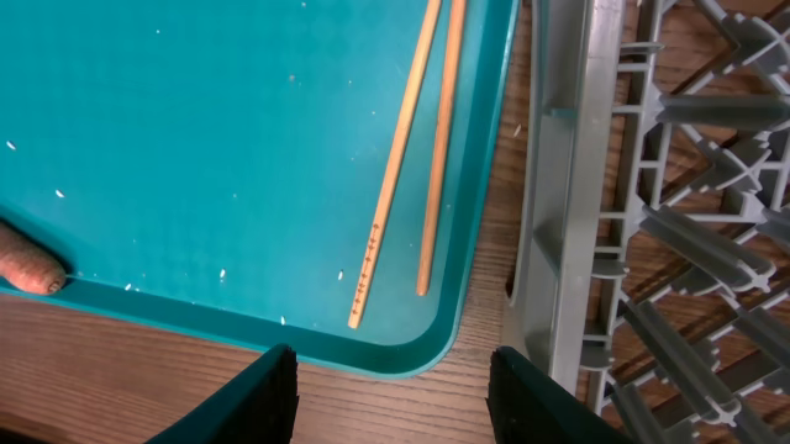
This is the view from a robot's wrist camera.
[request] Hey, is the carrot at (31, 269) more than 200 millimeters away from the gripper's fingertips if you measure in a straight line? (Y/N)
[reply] Y
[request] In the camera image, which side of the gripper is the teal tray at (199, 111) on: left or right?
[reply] left
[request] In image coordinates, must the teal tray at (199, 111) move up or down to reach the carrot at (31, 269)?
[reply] down
